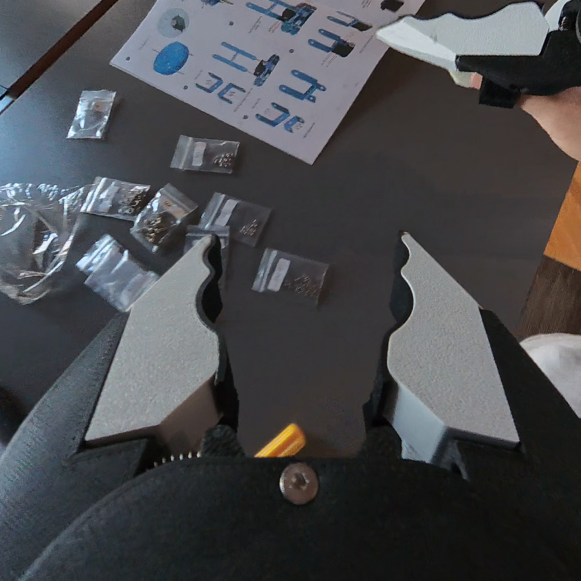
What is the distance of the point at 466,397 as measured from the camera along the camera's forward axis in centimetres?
6.7

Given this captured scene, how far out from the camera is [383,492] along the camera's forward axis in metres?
0.051

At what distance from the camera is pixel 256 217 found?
12.09 inches

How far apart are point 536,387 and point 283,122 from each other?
0.336 meters

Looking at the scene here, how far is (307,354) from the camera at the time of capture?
27.5cm

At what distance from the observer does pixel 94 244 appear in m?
0.317

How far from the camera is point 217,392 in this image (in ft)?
0.244

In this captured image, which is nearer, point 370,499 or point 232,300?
point 370,499

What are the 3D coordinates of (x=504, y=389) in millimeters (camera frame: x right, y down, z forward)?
(46, 21, 67)

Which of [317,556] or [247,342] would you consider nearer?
[317,556]

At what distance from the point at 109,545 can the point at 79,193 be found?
358 millimetres

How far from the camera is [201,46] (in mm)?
356

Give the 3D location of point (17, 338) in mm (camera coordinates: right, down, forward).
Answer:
(-241, 40, 303)

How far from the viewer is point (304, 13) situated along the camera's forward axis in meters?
0.343

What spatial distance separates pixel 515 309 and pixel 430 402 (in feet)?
0.851

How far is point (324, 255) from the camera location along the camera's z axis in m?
0.292

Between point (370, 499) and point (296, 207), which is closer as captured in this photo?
point (370, 499)

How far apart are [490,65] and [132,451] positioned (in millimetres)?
223

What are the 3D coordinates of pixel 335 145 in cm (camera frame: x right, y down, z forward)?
(4.8, -15.3, 31.6)

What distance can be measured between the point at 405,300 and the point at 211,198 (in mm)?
266

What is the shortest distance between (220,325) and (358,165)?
205 mm
